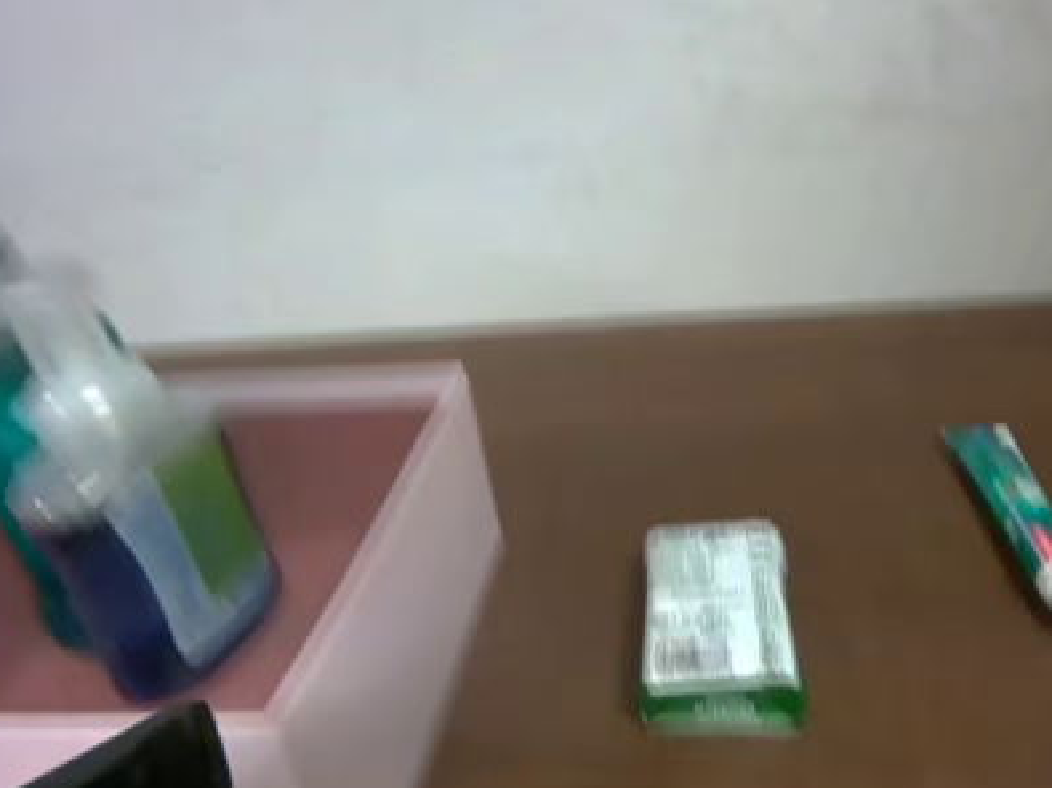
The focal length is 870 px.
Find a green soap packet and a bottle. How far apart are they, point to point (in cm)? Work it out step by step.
Green soap packet: pixel (720, 672), depth ≈ 29.4 cm
Bottle: pixel (129, 504), depth ≈ 30.5 cm
Difference across the image ≈ 21.6 cm
Depth difference = 30.5 − 29.4 = 1.1 cm
Straight-line distance = √(difference across the image² + depth difference²) = √(21.6² + 1.1²) = 21.6 cm
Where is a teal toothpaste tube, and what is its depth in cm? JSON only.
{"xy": [986, 451], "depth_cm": 41.9}
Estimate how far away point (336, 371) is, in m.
0.601
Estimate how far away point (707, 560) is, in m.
0.346
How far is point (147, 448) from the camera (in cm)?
31.3
